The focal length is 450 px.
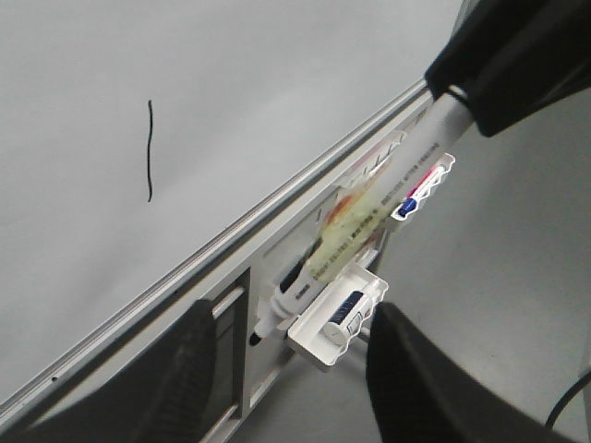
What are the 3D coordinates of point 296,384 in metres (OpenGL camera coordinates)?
(0.002, -0.450, -1.137)

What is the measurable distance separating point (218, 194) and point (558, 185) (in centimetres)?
178.8

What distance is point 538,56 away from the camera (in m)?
0.151

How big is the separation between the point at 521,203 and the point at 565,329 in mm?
509

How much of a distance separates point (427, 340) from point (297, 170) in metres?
0.328

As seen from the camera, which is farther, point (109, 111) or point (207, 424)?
point (207, 424)

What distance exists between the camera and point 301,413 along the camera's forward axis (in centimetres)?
109.1

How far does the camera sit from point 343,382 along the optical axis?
1162 millimetres

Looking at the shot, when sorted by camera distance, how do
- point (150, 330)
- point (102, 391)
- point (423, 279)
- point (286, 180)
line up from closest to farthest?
point (102, 391)
point (150, 330)
point (286, 180)
point (423, 279)

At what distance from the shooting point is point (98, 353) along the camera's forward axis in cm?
28.8

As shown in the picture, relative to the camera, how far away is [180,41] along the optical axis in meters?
0.223

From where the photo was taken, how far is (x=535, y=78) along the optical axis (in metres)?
0.151

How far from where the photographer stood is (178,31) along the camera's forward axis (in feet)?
0.720

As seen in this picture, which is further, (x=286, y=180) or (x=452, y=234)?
(x=452, y=234)

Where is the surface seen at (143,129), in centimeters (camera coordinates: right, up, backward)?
(-7.6, 3.7, -22.9)

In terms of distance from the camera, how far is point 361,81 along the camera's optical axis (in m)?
0.445

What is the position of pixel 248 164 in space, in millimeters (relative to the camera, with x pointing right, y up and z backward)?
(-34, 28, -333)

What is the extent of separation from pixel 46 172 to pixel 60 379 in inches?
5.62

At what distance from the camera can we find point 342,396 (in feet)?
3.728

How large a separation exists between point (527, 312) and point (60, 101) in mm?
1429

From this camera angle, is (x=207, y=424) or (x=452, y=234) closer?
(x=207, y=424)

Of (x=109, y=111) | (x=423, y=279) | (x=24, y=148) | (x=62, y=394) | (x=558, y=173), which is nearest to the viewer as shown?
(x=24, y=148)

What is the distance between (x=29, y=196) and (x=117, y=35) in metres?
0.077
